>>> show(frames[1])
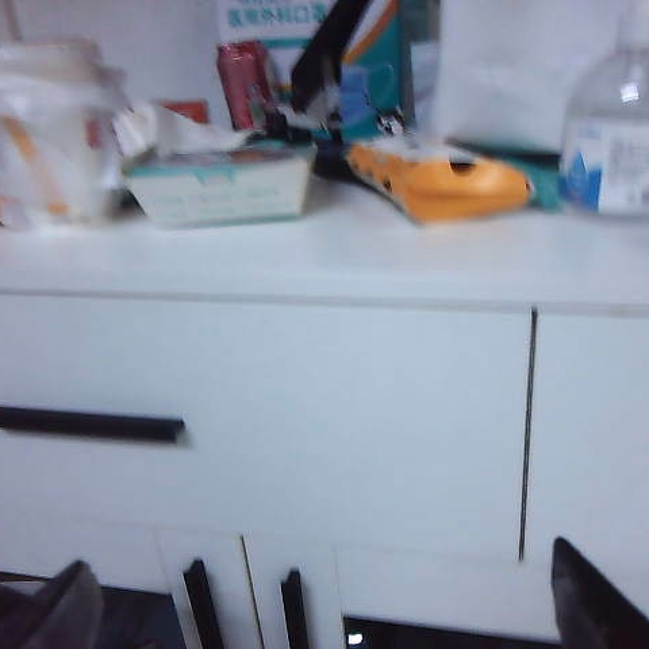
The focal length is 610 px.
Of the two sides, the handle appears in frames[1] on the left.
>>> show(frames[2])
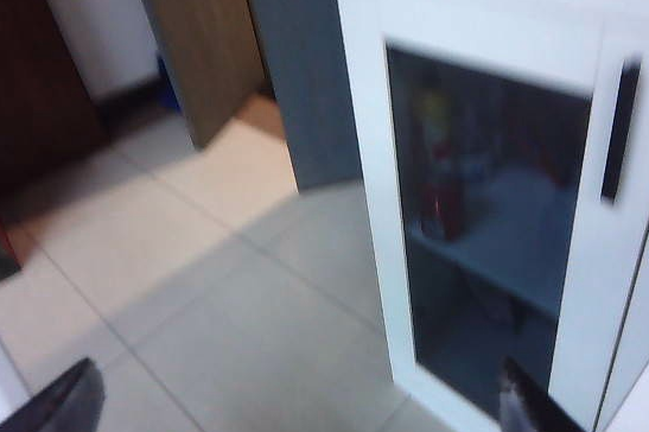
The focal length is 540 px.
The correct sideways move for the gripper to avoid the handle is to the left.
